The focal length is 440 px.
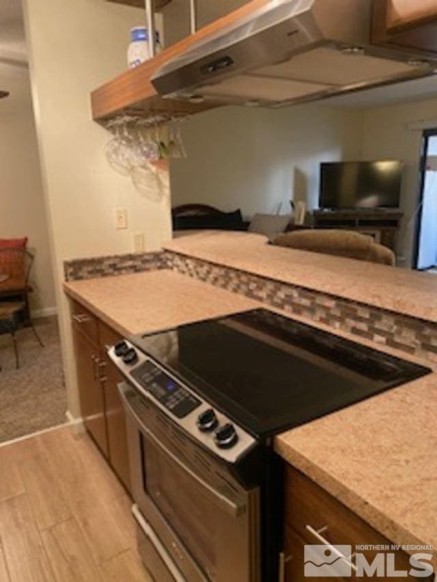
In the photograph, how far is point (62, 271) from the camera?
235 centimetres

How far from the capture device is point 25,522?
1.87 metres

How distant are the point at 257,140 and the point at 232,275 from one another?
184 inches

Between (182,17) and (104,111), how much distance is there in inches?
39.5

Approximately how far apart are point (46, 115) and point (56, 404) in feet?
5.86

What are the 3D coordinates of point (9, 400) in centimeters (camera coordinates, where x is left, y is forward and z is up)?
(141, 297, -74)

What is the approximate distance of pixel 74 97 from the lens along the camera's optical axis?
2.19m

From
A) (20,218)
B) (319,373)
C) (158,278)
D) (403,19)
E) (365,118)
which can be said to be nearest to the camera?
(403,19)

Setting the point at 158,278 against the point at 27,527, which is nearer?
the point at 27,527

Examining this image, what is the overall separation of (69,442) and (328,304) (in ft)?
5.61

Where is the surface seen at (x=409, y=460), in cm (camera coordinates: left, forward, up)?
(-35, 81, -31)

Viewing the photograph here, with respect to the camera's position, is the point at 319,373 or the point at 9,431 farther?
the point at 9,431

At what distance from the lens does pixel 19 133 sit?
4512 mm

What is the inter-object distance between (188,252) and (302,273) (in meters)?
0.83

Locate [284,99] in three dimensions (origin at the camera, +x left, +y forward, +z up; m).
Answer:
(-0.24, 1.60, 0.70)

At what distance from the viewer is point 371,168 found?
6.87 metres

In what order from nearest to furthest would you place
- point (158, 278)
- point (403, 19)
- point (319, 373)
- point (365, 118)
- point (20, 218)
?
point (403, 19), point (319, 373), point (158, 278), point (20, 218), point (365, 118)

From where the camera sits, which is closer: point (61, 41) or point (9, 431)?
point (61, 41)

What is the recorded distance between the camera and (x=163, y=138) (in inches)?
96.3

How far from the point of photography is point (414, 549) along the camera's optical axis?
64 centimetres

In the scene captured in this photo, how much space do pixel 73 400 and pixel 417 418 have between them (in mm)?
2057

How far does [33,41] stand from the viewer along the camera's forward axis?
205 centimetres

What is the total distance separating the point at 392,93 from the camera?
598 cm
